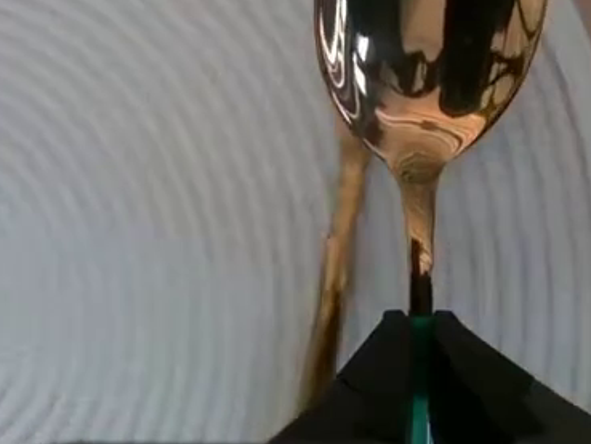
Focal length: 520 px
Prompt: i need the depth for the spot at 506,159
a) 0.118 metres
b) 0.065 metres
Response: a)

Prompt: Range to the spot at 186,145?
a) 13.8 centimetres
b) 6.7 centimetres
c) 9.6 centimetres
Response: a)

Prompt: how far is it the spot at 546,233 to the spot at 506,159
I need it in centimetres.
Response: 2.0 centimetres

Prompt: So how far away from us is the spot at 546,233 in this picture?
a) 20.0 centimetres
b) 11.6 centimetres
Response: b)

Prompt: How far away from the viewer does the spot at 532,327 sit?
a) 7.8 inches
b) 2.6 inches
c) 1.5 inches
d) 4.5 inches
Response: d)

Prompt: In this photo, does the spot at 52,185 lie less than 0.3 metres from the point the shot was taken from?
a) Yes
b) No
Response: a)

